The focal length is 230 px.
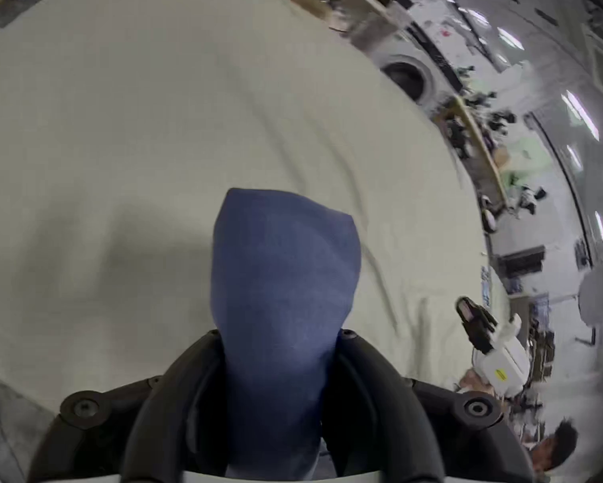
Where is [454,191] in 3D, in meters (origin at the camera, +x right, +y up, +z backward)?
(0.638, 0.189, -0.798)

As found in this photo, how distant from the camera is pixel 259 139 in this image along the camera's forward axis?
27.3 cm

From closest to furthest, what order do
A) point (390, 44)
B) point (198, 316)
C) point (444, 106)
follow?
point (198, 316)
point (390, 44)
point (444, 106)

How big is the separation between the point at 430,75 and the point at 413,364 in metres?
1.486

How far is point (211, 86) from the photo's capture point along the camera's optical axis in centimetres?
24.1

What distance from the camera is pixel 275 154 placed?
0.283 m

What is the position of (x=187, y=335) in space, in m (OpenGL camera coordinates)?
(-0.102, -0.089, -0.182)

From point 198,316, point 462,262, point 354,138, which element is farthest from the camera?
point 462,262

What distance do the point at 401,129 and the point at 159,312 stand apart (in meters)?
0.733

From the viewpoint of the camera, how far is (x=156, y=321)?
6.55 inches

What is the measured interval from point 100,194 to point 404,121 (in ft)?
2.657

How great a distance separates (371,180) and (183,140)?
332mm

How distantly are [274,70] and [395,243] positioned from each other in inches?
15.30

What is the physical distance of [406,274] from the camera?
42.1 centimetres

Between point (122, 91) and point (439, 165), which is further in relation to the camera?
point (439, 165)

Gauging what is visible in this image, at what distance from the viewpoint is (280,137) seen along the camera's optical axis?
0.967ft

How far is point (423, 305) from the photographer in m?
0.449

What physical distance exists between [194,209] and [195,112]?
0.413ft

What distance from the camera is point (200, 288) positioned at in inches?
7.82

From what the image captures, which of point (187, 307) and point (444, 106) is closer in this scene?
point (187, 307)

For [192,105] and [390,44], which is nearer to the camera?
[192,105]

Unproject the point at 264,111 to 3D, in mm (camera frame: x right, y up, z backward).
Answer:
(-51, 187, -287)

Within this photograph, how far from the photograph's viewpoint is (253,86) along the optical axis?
285 millimetres
